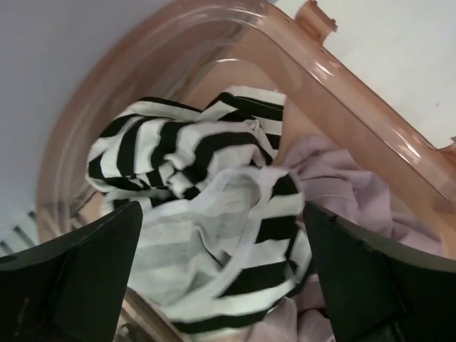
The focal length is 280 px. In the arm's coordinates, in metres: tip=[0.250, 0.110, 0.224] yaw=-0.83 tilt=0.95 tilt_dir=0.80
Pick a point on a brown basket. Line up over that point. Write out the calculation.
Brown basket: at (343, 78)
Going straight down, the gripper lands at: (234, 205)
Offset right in the image ≈ 0.101 m
Offset up in the image ≈ 0.119 m
Image right, in the arm's axes = (cos(yaw), sin(yaw)) = (cos(-0.83), sin(-0.83)) = (0.675, -0.738)
Image up, in the arm's axes = (-sin(yaw), cos(yaw)) = (0.738, 0.675)
Move = offset right × image right + offset up × image up = 0.101 × (0.675, -0.738) + 0.119 × (0.738, 0.675) = (0.156, 0.006) m
Target = tip + move = (0.250, 0.110) + (0.156, 0.006) = (0.406, 0.116) m
Distance to move = √(0.156² + 0.006²) = 0.156 m
Lined up before moving (within 0.02 m)? 0.156 ≥ 0.02, so no
